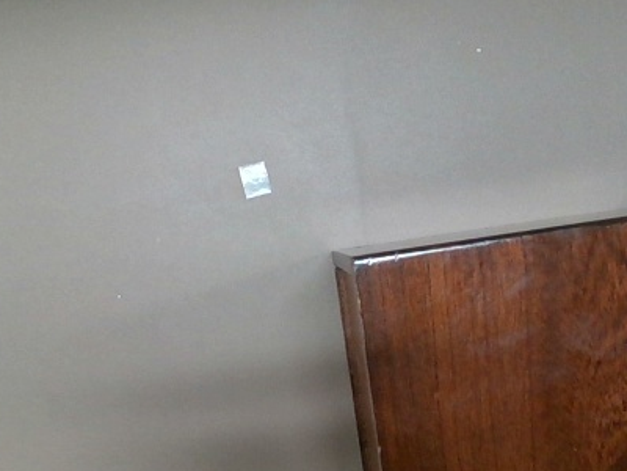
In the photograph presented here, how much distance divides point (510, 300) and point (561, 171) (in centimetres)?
25.7

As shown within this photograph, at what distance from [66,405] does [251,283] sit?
21.3 centimetres

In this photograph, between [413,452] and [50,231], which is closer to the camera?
[413,452]

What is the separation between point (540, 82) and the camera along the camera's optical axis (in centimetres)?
56.7

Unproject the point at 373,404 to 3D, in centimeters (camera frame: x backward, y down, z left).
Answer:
(-35.2, 9.8, -3.5)

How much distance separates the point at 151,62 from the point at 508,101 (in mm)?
323

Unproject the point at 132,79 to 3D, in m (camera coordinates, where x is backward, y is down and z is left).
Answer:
(-0.555, -0.143, 0.166)

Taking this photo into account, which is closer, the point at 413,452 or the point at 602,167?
the point at 413,452

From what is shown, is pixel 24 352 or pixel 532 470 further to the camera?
pixel 24 352

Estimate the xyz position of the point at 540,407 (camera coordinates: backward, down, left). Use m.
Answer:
(-0.354, 0.099, -0.129)

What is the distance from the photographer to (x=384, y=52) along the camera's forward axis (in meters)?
0.563

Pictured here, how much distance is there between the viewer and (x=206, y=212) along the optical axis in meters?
0.556

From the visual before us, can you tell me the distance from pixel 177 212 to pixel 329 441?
0.837 ft

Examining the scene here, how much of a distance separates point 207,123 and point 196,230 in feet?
0.320

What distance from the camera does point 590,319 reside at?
0.355 metres

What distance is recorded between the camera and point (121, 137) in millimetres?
554

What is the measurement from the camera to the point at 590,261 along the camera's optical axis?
356mm

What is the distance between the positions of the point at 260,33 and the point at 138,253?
22.8cm

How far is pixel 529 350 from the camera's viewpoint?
1.161ft

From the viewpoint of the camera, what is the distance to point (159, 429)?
552 mm

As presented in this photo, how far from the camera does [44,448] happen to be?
548 mm
